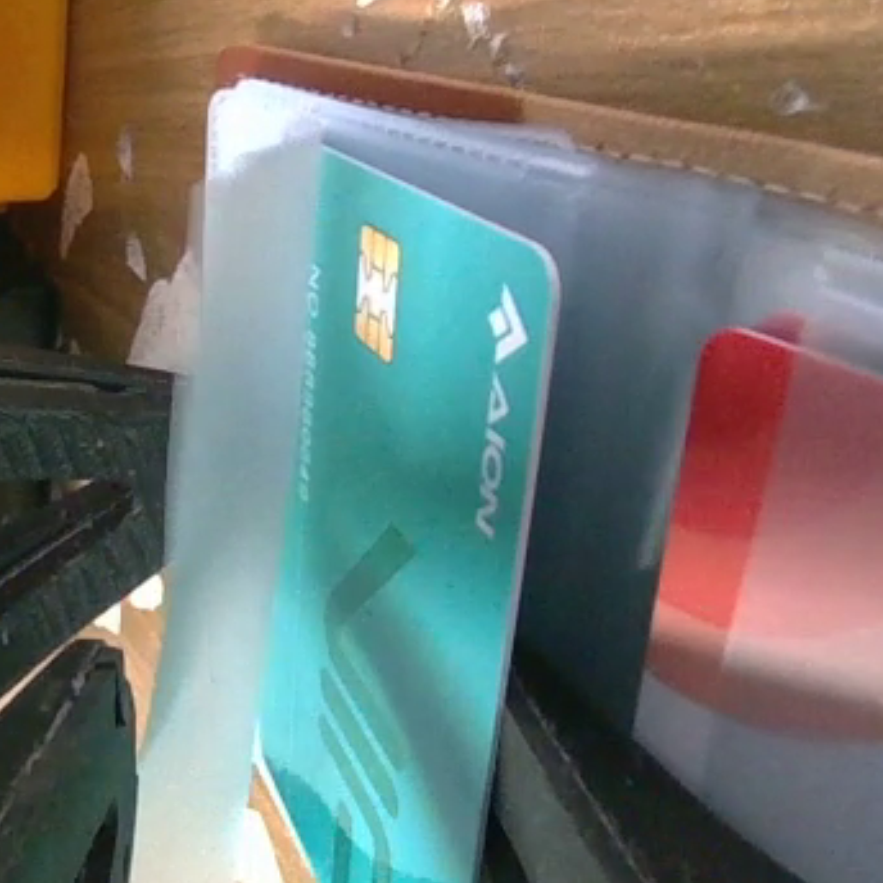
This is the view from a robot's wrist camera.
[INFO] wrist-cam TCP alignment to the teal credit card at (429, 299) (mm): 12 to the right, 36 up
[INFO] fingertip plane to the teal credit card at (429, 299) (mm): 10
